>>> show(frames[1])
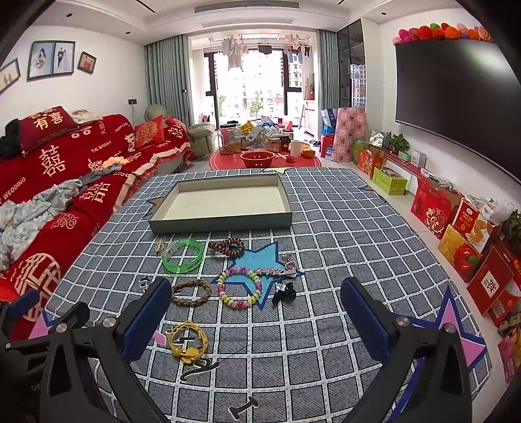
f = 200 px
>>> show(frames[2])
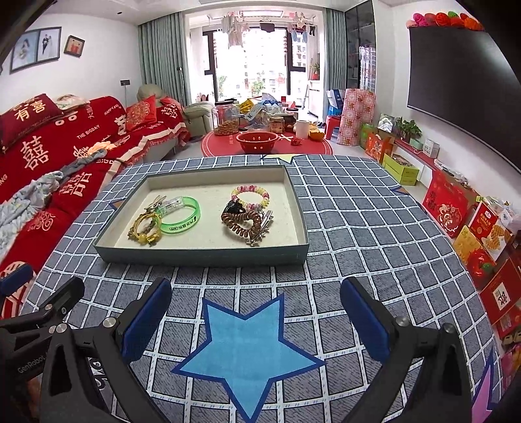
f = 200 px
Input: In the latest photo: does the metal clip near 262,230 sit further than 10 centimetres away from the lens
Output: yes
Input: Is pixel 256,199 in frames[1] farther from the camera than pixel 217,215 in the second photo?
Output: yes
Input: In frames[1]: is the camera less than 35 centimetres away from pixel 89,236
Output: no
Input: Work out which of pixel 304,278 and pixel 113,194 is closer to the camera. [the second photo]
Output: pixel 304,278
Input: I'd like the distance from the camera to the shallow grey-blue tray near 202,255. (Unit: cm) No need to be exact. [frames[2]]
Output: approx. 22 centimetres
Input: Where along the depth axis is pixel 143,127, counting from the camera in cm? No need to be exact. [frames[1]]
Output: approx. 194 centimetres
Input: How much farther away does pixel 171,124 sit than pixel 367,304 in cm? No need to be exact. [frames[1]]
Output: approx. 236 centimetres
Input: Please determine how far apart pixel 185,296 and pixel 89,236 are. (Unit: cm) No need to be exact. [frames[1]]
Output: approx. 87 centimetres
